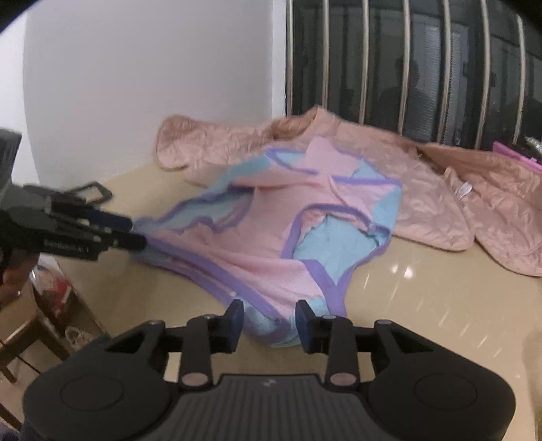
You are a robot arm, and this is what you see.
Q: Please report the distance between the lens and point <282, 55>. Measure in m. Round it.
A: 0.79 metres
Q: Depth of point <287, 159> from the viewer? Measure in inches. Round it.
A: 20 inches
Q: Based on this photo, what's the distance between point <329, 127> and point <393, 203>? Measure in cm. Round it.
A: 48 centimetres
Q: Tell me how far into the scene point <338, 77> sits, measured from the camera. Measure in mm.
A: 694 millimetres
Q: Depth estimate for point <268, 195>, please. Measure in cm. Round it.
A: 36 centimetres
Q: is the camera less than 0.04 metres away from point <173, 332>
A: no
